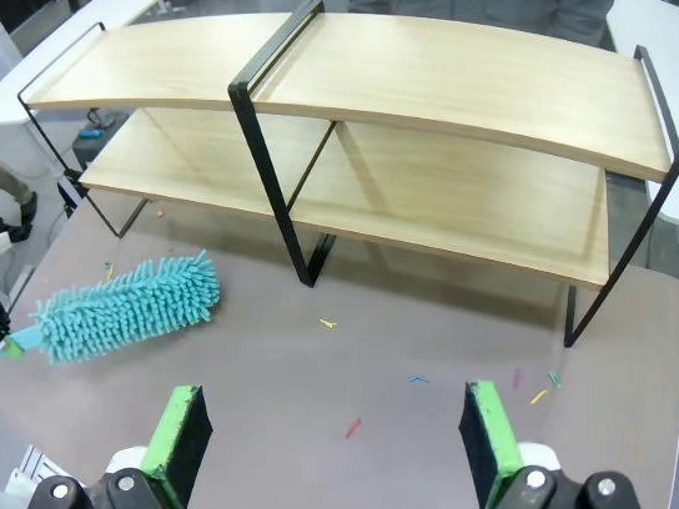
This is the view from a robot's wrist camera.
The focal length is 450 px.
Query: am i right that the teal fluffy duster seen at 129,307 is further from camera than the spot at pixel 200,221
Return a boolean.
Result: False
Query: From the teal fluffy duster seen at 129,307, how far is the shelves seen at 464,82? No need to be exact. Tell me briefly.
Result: The distance is about 52 cm.
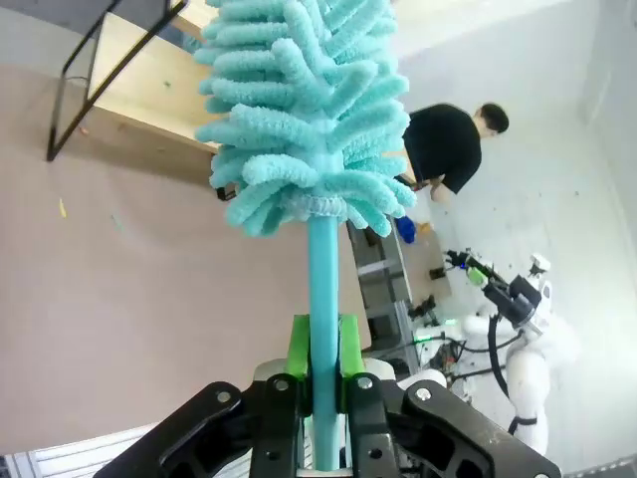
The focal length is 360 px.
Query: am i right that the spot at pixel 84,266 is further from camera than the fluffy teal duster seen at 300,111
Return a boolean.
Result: True
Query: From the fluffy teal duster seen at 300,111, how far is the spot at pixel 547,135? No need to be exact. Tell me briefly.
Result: The distance is about 377 cm.
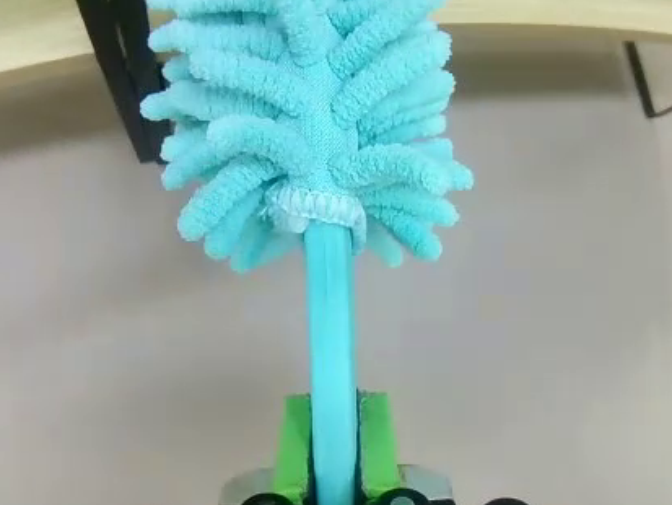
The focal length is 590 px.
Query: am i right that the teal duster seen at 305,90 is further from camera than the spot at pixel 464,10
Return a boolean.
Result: False
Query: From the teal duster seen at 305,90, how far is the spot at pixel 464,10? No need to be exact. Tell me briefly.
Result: The distance is about 16 cm.
